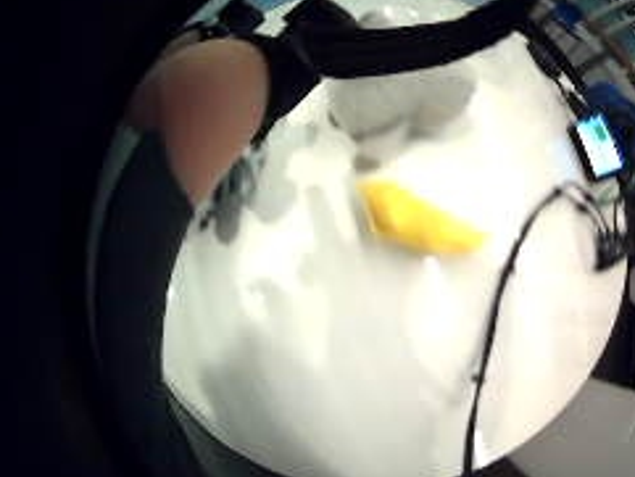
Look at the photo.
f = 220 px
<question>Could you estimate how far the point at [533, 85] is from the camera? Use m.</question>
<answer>0.206 metres.</answer>
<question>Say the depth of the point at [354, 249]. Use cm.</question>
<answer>18.6 centimetres.</answer>
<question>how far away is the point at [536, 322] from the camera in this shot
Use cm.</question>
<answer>14.1 centimetres.</answer>
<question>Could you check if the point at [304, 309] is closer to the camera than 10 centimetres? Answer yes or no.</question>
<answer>No.</answer>
